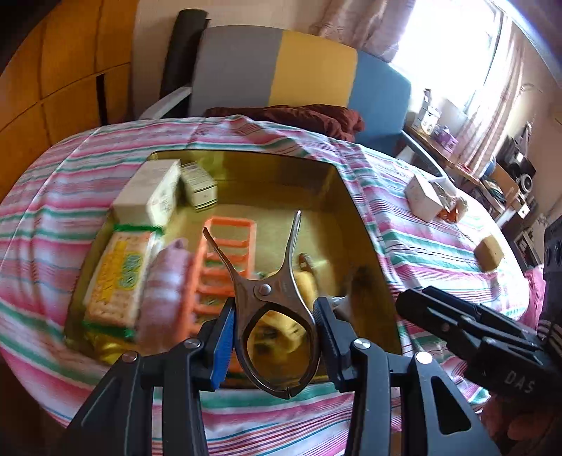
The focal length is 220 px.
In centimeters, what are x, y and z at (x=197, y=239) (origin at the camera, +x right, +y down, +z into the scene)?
(-9.0, -0.6, 23.5)

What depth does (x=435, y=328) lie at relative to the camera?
0.087m

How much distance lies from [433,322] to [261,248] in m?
0.191

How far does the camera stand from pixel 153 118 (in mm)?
508

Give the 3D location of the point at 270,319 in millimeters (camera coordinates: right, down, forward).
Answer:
(-4, 51, 143)

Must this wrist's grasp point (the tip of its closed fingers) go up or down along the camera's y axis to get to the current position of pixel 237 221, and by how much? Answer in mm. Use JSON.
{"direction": "up", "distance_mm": 57}

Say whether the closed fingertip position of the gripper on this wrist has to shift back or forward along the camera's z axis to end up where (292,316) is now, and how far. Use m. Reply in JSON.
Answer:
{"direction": "back", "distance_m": 0.025}

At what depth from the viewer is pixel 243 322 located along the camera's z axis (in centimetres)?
10.3

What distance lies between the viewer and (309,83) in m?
0.783

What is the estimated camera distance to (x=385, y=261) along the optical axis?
0.823 feet

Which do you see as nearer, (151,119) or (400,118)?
(151,119)

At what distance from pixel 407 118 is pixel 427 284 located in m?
1.422

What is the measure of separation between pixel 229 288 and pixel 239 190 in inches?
6.51

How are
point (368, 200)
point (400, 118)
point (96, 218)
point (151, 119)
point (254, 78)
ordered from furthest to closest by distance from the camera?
1. point (400, 118)
2. point (254, 78)
3. point (151, 119)
4. point (368, 200)
5. point (96, 218)

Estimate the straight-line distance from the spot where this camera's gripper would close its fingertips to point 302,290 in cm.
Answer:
3.6

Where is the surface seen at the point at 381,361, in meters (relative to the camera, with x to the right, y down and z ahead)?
(0.039, 0.043, 0.064)

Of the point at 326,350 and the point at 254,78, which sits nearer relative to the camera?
the point at 326,350

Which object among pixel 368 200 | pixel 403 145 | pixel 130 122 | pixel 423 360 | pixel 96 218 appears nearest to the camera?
pixel 423 360

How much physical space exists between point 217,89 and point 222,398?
3.565 ft

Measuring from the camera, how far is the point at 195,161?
279 mm

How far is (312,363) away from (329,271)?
157 mm

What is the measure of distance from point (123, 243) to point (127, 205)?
43 mm

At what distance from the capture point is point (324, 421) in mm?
159

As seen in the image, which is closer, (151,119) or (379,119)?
(151,119)

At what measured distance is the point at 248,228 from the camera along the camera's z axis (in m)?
0.218

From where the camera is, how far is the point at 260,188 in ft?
1.014

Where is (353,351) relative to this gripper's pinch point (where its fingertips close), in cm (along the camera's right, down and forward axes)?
(3.0, 0.7, -5.7)
